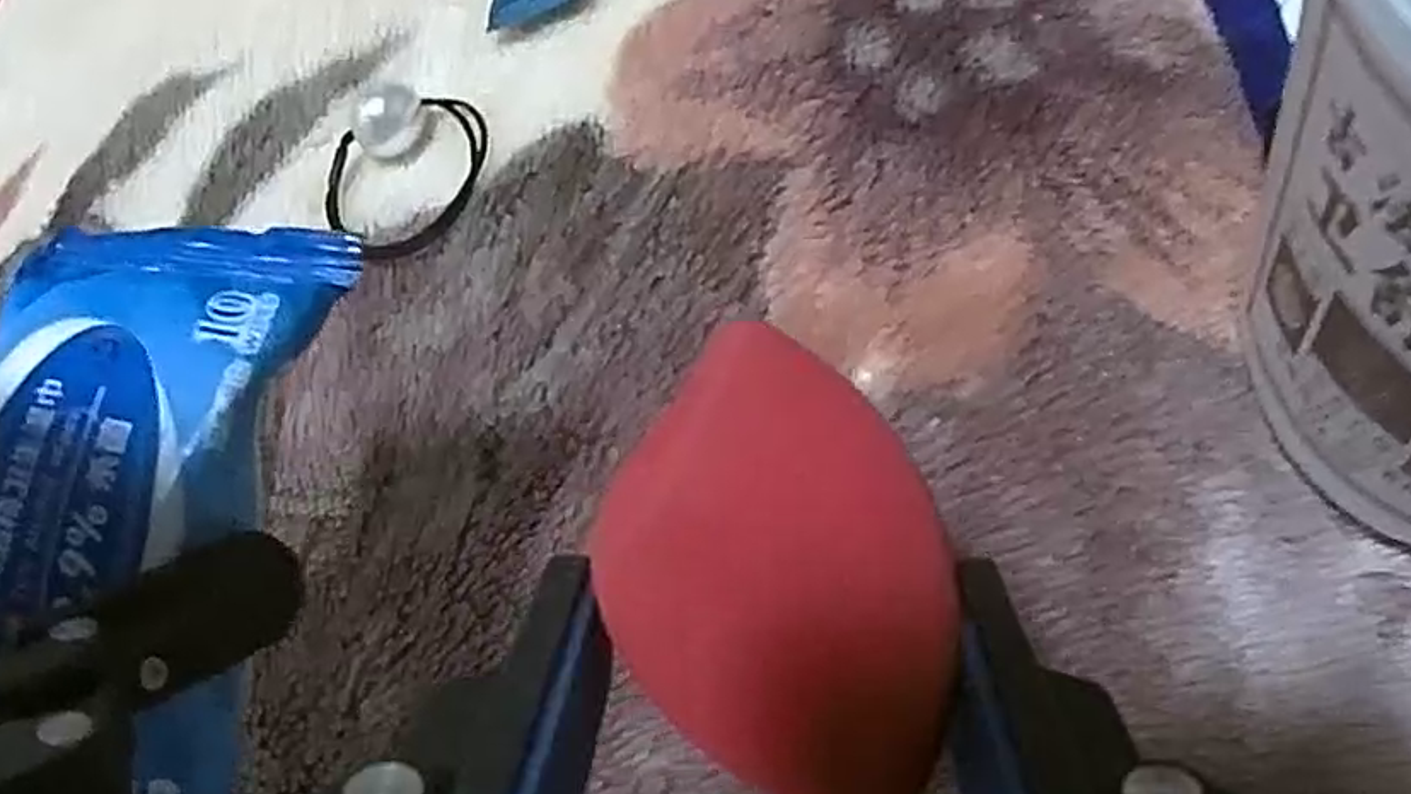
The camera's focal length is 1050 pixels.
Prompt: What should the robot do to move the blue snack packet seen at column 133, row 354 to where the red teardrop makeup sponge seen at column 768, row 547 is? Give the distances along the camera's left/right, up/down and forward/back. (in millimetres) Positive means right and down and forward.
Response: (+103, +18, -50)

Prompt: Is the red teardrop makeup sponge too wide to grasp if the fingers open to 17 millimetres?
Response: Yes.

